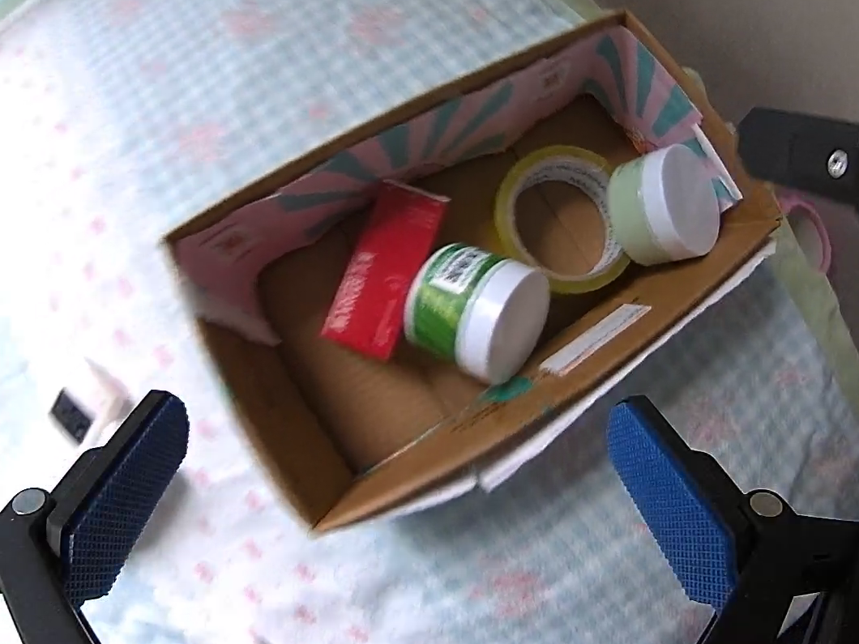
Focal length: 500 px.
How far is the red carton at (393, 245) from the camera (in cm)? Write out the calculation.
True span ≈ 10.5 cm
Endpoints: (354, 351), (415, 188)
Span in the image = sqrt((415 - 354)^2 + (351 - 188)^2) = 174 px
Distance = focal length * true span / span in the image = 500 * 10.5 / 174 = 30.2 cm
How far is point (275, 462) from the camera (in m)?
0.22
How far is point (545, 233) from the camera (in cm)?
33.3
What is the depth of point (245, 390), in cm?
24.0
